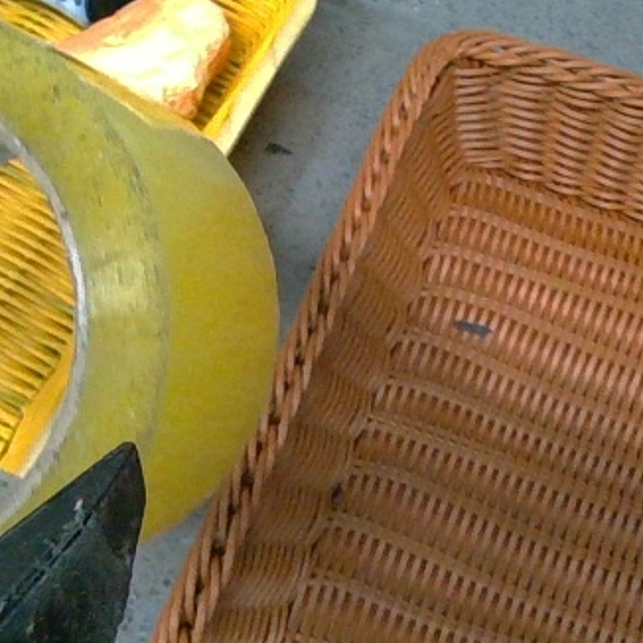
Input: you're the gripper. is the brown basket at [584, 397] less than 10 centimeters from your fingertips? Write 1 for yes and 0 for no.
Output: 0
Input: Estimate how far the tape at [152, 237] sits to the left or right of the gripper tips. [cm]
Output: left by 4 centimeters
Input: find the forward offset of the tape at [152, 237] from the fingertips along the tool axis
[cm]
Output: 3 centimeters
Input: In the wrist-mounted camera's frame, is an up or a down shift needed to point at the tape at [152, 237]?
Output: up
